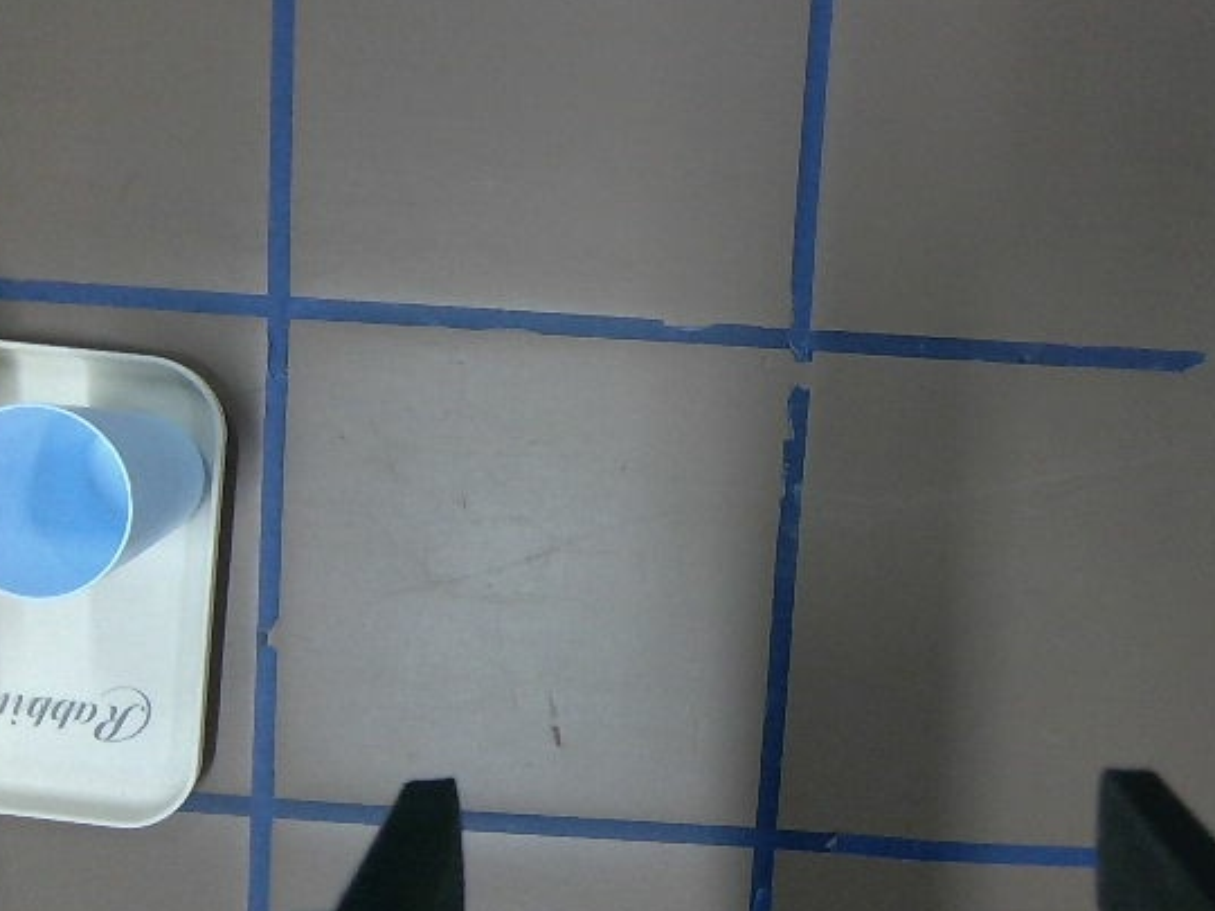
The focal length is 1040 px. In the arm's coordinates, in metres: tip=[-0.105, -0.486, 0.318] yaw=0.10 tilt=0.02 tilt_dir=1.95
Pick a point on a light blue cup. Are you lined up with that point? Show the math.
Light blue cup: pixel (55, 502)
Spot straight below the gripper: (723, 484)
Offset right in the image: about -0.295 m
Offset up in the image: about -0.002 m
Image right, in the arm's axes = (cos(yaw), sin(yaw)) = (cos(0.10), sin(0.10)) = (0.995, 0.100)
Image up, in the arm's axes = (-sin(yaw), cos(yaw)) = (-0.100, 0.995)
Move = offset right * image right + offset up * image up = -0.295 * (0.995, 0.100) + (-0.002) * (-0.100, 0.995) = (-0.293, -0.031) m
New position = tip + move = (-0.105, -0.486) + (-0.293, -0.031) = (-0.398, -0.517) m
Length of the move = sqrt((-0.293)^2 + (-0.031)^2) = 0.295 m
Lined up (within 0.02 m)? 0.295 >= 0.02, so no
